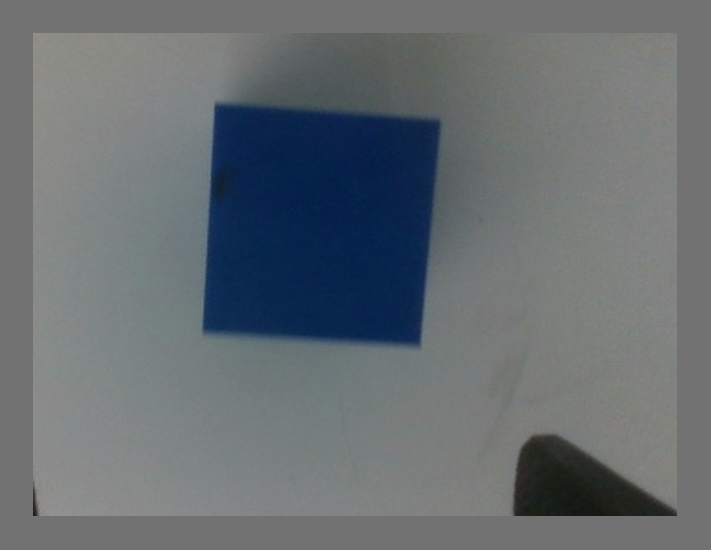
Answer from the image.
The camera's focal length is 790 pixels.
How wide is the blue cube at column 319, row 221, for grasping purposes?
2 inches.
